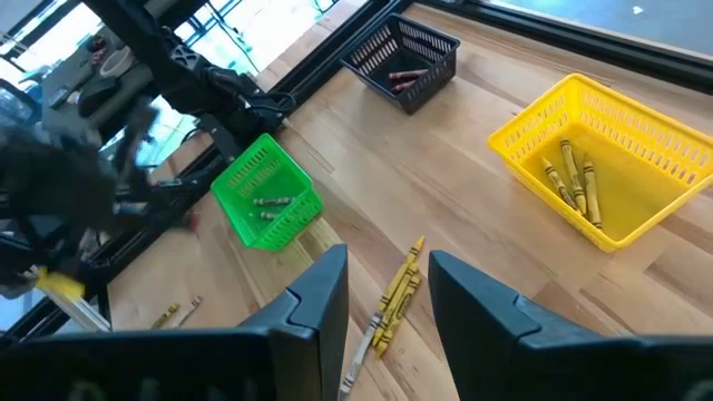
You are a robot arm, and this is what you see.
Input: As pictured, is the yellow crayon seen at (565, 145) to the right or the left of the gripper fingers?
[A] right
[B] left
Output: A
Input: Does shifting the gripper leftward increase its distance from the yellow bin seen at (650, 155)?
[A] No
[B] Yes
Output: B
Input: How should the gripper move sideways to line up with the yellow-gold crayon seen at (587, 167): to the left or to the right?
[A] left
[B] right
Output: B
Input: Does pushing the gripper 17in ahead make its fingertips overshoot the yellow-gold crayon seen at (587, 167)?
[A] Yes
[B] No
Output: A
